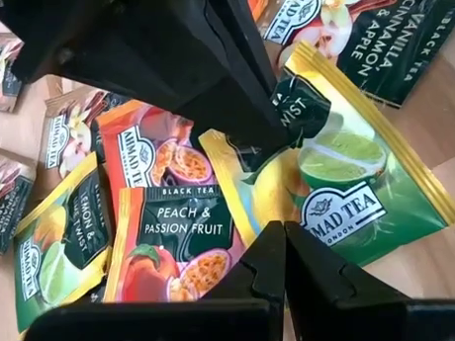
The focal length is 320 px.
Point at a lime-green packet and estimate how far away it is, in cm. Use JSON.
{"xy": [348, 183], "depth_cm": 9.9}
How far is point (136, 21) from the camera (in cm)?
8.2
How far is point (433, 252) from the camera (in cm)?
9.1
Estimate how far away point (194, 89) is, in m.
0.096
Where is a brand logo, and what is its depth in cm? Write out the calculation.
Location: (337, 212)
Opposite edges: (325, 187), (352, 232)
Size in the image = √((352 − 325)² + (232 − 187)²) = 52 px
Real size ≈ 1.6 cm
Distance = focal length × real size ÷ size in the image = 320 × 1.6 ÷ 52 = 9.8 cm
